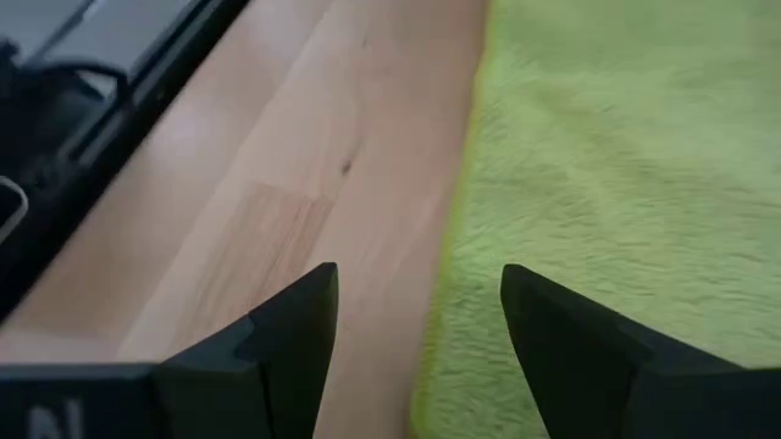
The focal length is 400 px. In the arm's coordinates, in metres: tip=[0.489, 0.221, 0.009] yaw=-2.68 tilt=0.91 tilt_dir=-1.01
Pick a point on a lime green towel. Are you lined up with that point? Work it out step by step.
Lime green towel: at (619, 189)
Spot straight below the gripper: (430, 300)
Error right in the picture ≈ 0.060 m
Error up in the picture ≈ 0.031 m
Picture right, in the arm's axes = (cos(yaw), sin(yaw)) = (cos(-2.68), sin(-2.68)) = (-0.895, -0.445)
Picture up, in the arm's axes = (-sin(yaw), cos(yaw)) = (0.445, -0.895)
Move = error right × picture right + error up × picture up = 0.060 × (-0.895, -0.445) + 0.031 × (0.445, -0.895) = (-0.040, -0.054) m
Goal = tip + move = (0.489, 0.221) + (-0.040, -0.054) = (0.449, 0.167) m
Length of the move = √((-0.040)² + (-0.054)²) = 0.067 m
Lined up (within 0.02 m)? 0.067 ≥ 0.02, so no
